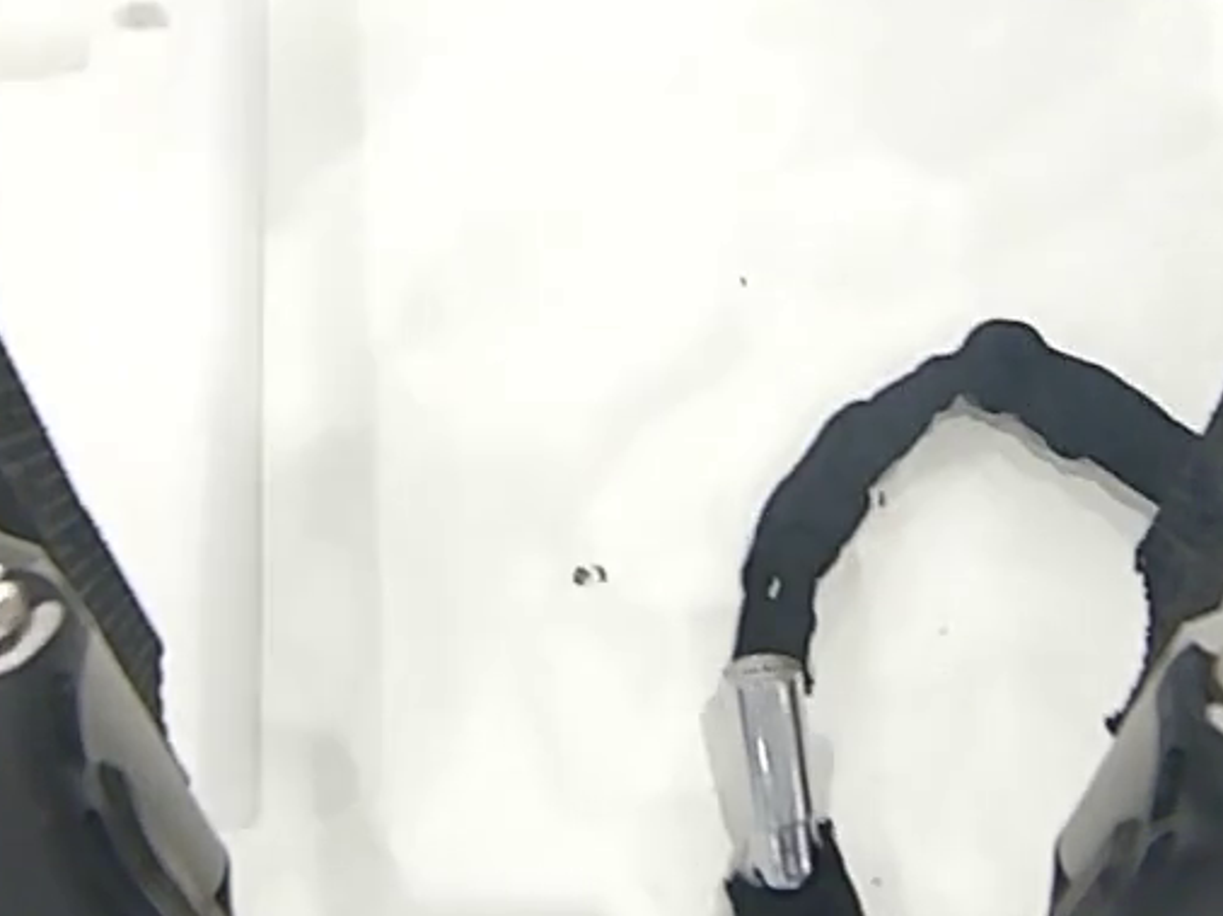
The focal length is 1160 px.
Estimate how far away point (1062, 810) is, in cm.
28.9
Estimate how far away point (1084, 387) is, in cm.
31.8
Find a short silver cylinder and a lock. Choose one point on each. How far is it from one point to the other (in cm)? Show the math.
Short silver cylinder: pixel (769, 755), depth: about 26.2 cm
Lock: pixel (818, 501), depth: about 31.2 cm
Gap in the image plane: about 5.3 cm
Depth gap = 31.2 - 26.2 = 5.0 cm
Total distance = sqrt(gap in the image plane^2 + depth gap^2) = sqrt(5.3^2 + 5.0^2) = 7.3 cm
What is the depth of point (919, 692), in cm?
30.4
